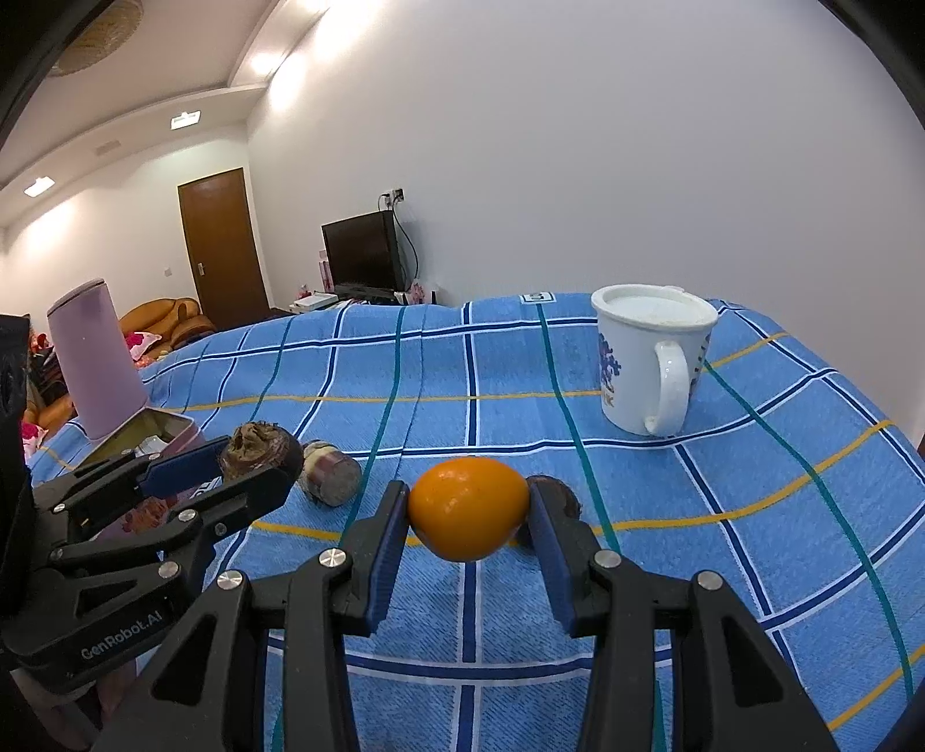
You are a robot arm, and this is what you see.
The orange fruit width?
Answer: 37 mm
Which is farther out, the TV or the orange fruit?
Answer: the TV
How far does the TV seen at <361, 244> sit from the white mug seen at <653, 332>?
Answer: 1941 mm
